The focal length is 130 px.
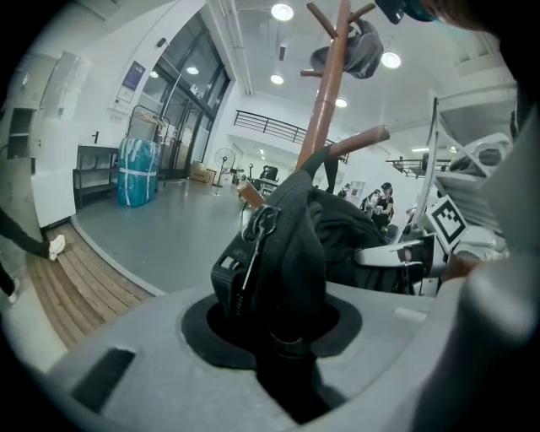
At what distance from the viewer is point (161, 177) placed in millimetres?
2608

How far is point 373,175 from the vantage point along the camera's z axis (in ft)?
13.452

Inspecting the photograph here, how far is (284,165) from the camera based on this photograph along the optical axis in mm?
5903

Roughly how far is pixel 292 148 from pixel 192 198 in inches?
188.48

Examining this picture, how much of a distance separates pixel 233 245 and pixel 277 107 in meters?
6.780

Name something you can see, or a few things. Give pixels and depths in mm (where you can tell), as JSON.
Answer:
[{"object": "side peg", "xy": [359, 141]}, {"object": "rack", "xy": [325, 110], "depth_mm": 152}]

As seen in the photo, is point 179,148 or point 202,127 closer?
point 179,148

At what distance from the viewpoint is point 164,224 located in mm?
1287

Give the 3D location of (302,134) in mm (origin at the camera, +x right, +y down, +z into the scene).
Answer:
(1531, -3648, 5244)

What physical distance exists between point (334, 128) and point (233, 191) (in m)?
5.197

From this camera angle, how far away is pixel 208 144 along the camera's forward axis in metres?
4.371

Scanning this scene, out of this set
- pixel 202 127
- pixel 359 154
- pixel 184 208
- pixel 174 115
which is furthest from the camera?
pixel 359 154

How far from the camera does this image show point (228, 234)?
5.377 ft

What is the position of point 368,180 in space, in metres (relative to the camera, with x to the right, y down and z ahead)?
(3.906, -1.281, 4.213)

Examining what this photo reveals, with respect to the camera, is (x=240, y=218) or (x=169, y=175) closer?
(x=240, y=218)

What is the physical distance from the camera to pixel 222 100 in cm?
387.1

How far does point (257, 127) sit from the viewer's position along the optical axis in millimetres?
5134

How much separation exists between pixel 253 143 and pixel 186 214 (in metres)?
4.939
